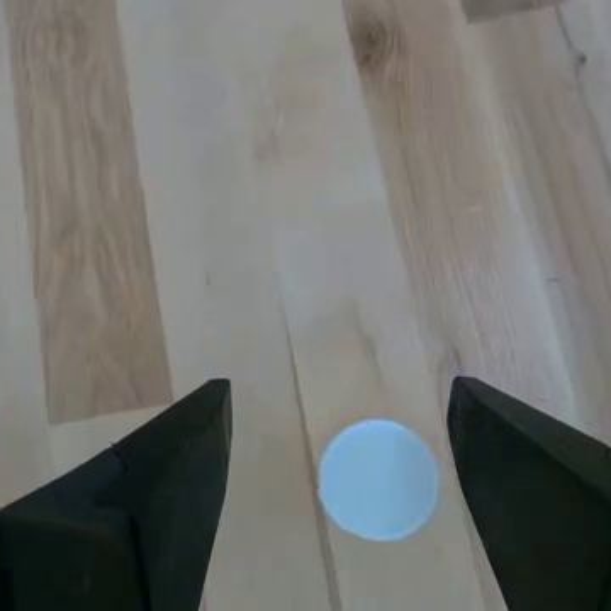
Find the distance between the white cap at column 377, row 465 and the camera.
Its depth is about 12.2 centimeters.
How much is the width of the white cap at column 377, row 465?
I'd estimate 2.6 centimeters.
